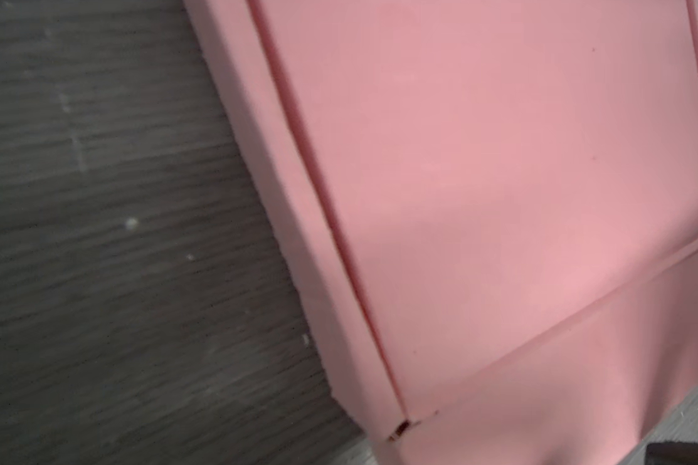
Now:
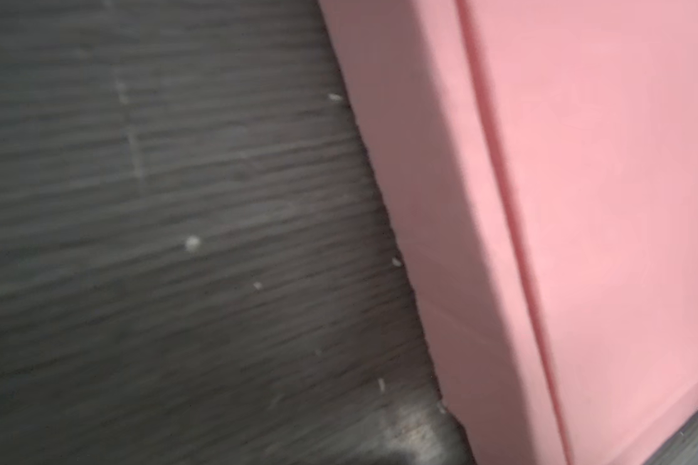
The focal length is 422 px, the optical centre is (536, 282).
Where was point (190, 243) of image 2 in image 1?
[130, 223]
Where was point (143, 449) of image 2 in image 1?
[99, 389]
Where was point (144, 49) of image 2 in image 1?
[82, 68]
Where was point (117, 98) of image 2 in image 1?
[61, 108]
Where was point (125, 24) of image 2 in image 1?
[64, 49]
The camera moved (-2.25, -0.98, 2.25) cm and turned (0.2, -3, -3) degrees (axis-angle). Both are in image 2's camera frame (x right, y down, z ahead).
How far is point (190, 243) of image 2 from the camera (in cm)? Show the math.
Same point in image 1: (130, 223)
Lens distortion: small
Corrected for the turn = (130, 223) rotated by (-0.2, 3, 3) degrees = (174, 208)
Shift in y = 208 - 243 = -35 px
Pixels from centre = 208 - 282 = -74 px
Depth = (focal length · move down - pixels from centre · move ahead) / shift = (422 · (-0.98) - (-74) · 2.25) / (-35) = (-413.56 - (-166.5)) / (-35) = -247.06 / (-35) = 7.1 cm
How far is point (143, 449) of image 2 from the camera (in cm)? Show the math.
Same point in image 1: (99, 389)
Lens distortion: small, but non-square pixels can throw off triangulation
Depth by eye ≈ 7.2 cm
